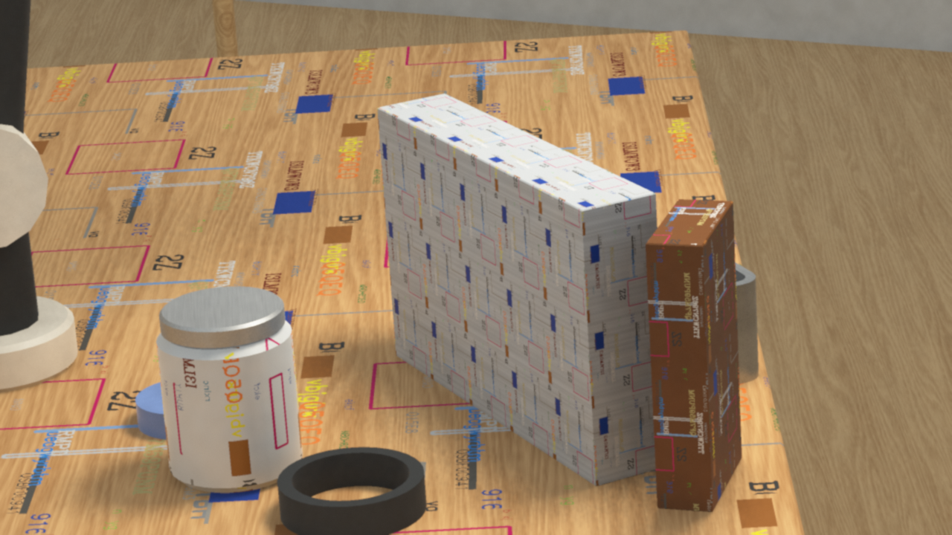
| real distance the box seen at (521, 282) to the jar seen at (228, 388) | 0.2 m |
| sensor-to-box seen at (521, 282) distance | 2.0 m |
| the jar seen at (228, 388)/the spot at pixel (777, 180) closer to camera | The jar seen at (228, 388) |
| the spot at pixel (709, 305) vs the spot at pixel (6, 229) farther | The spot at pixel (6, 229) |
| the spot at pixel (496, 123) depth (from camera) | 2.0 m |
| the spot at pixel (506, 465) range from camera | 2.0 m |
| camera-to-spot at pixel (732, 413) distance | 1.9 m |
